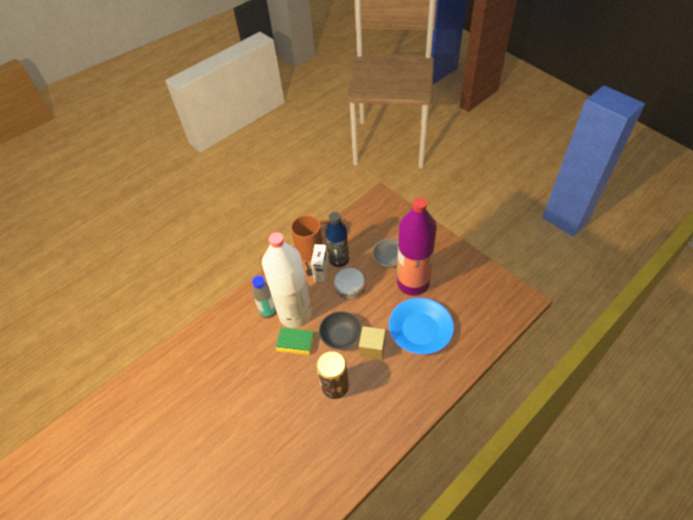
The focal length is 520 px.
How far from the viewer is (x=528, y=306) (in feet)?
4.373

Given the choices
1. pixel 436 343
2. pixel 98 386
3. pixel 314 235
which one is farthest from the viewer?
pixel 98 386

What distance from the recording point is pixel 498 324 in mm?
1306

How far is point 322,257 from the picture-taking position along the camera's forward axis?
4.465 feet

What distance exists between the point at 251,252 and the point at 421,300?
1518 mm

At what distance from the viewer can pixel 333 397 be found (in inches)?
47.27

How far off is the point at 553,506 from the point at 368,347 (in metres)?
1.192

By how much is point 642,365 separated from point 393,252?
142.8 cm

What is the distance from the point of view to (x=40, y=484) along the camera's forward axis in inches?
44.60

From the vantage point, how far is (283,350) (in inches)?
50.56

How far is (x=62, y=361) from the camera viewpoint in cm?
236.5

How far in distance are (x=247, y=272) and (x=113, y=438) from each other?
1469mm

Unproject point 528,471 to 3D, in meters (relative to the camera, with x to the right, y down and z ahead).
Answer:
(0.693, 0.803, 1.971)

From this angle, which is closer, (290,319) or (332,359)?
(332,359)

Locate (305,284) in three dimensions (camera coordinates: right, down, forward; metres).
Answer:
(-0.099, 0.059, 1.240)

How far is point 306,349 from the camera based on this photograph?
1266 mm

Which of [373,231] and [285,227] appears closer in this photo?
[373,231]
